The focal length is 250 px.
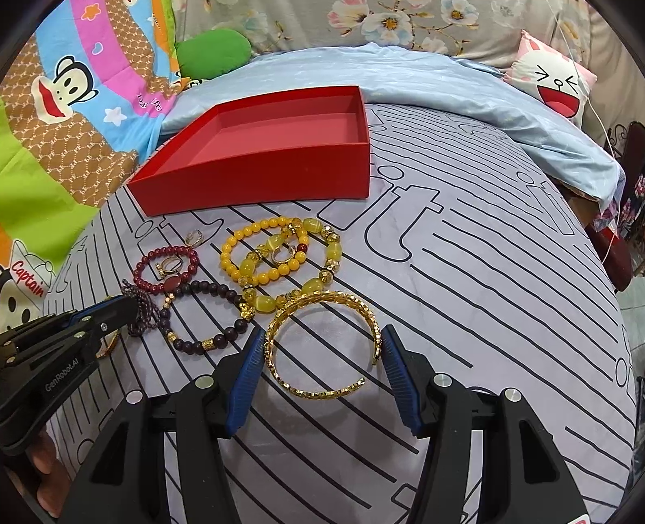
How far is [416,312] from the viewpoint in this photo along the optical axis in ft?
0.45

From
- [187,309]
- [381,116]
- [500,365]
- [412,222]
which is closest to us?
[500,365]

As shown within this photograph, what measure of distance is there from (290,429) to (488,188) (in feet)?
0.84

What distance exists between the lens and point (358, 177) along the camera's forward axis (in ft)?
0.62

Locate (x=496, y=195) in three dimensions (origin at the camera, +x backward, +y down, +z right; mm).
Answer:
(-194, -65, 166)

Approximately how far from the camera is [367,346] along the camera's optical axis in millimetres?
129

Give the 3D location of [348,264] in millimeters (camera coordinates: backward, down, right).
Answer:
(-165, 1, 17)

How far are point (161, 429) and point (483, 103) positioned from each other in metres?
0.55

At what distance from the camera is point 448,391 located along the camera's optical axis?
0.07 m

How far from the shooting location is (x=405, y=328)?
0.13 metres

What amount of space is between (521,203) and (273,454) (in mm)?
282

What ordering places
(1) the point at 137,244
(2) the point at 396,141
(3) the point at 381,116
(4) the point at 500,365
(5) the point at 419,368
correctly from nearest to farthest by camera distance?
(5) the point at 419,368, (4) the point at 500,365, (1) the point at 137,244, (2) the point at 396,141, (3) the point at 381,116

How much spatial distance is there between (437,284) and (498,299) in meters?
0.04

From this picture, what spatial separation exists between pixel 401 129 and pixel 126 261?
14.11 inches

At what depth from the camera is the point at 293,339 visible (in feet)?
0.45

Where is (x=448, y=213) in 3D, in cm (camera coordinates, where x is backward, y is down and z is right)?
(-18.4, -4.0, 10.2)

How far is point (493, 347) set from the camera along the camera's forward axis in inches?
4.54

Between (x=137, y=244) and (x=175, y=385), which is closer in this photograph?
(x=175, y=385)

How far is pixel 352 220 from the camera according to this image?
0.19 meters

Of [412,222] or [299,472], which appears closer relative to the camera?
[299,472]

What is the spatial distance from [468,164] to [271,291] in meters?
0.24

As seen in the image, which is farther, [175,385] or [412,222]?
[412,222]

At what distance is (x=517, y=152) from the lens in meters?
0.26
